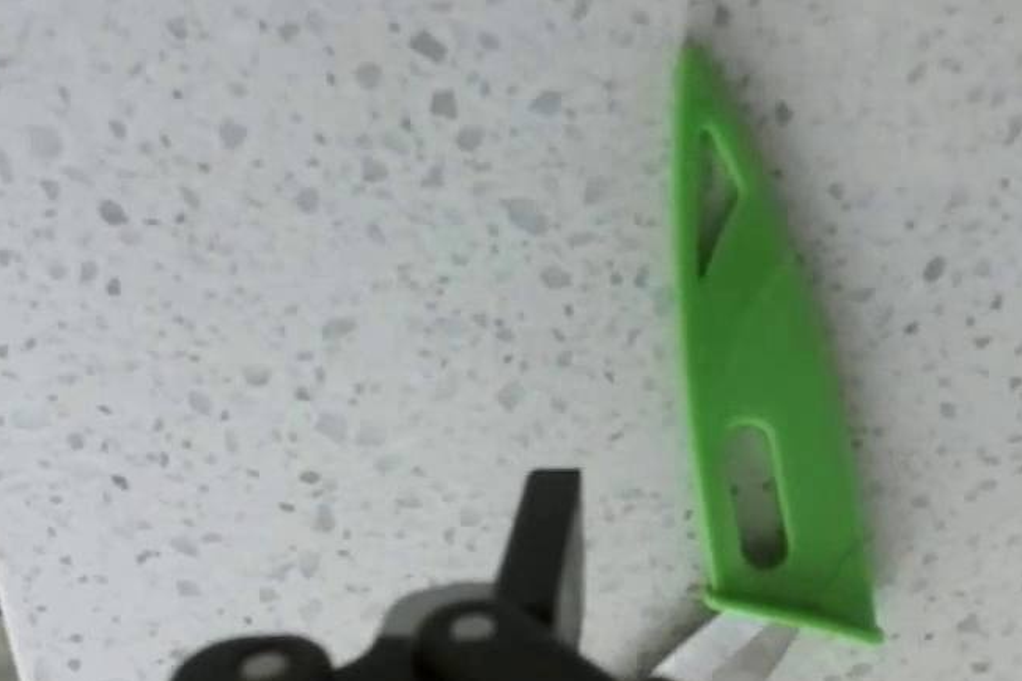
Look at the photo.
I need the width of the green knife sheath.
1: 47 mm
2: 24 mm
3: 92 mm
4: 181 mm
2
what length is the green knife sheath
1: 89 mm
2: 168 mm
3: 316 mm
1
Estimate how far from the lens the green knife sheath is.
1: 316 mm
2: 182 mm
2
